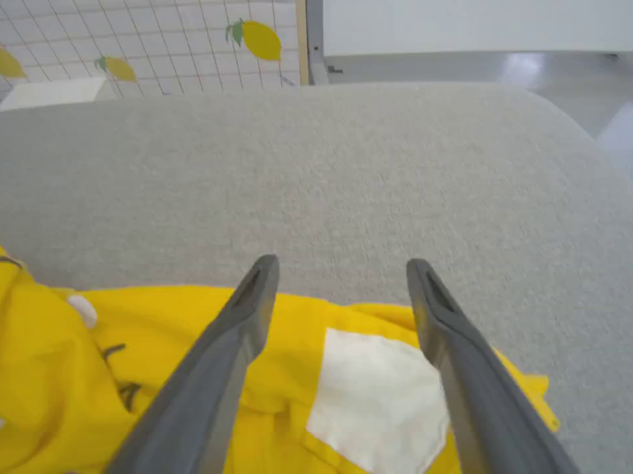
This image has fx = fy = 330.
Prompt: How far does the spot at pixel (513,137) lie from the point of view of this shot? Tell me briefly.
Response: From where the picture was taken, the spot at pixel (513,137) is about 29.9 cm away.

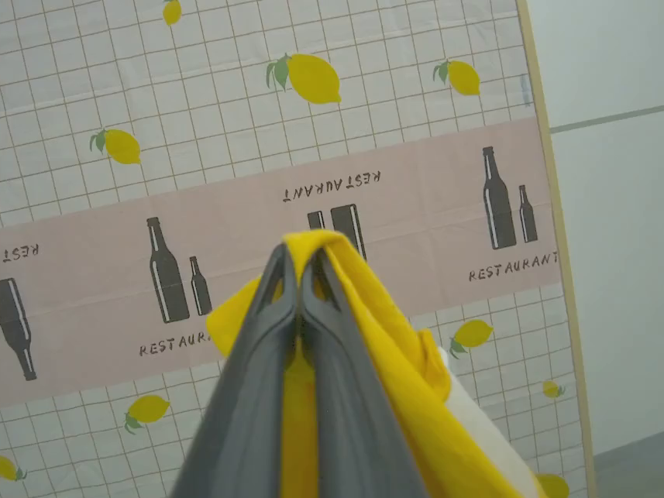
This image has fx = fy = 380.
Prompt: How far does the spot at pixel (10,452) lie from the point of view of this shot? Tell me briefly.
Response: From where the picture was taken, the spot at pixel (10,452) is about 60.3 cm away.

